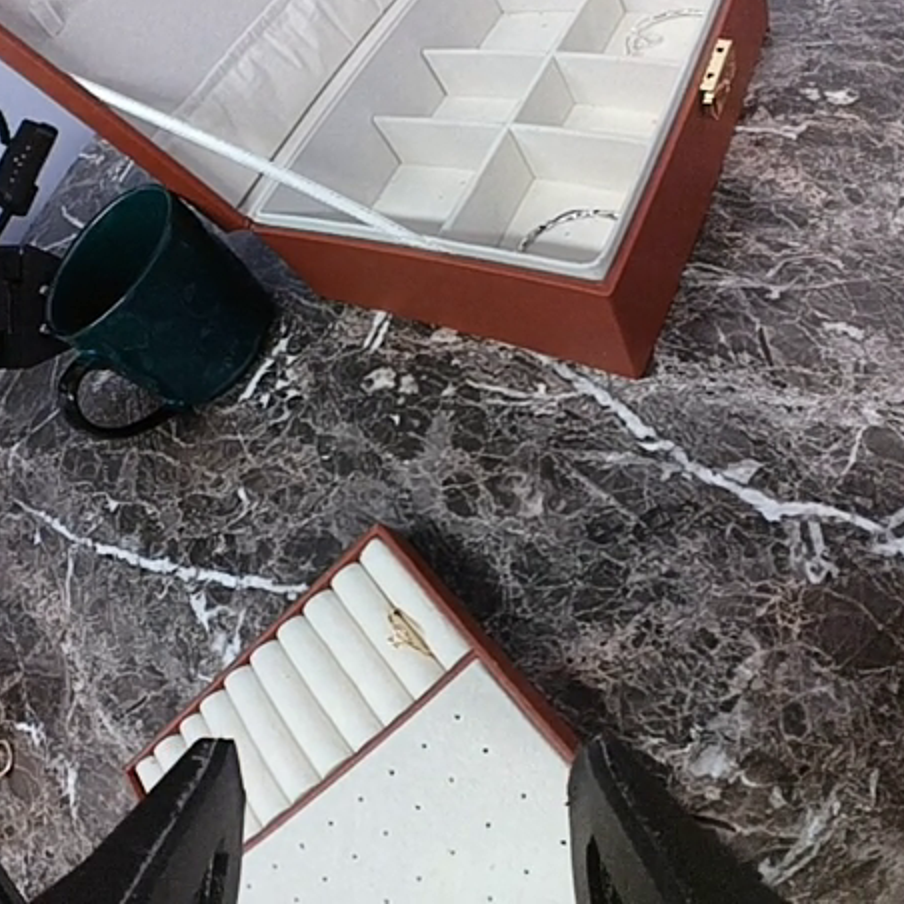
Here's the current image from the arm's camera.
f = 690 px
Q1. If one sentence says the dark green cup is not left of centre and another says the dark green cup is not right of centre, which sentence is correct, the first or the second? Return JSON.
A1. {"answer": "the second"}

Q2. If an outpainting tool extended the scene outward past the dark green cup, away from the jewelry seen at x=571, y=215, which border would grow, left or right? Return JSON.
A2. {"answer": "left"}

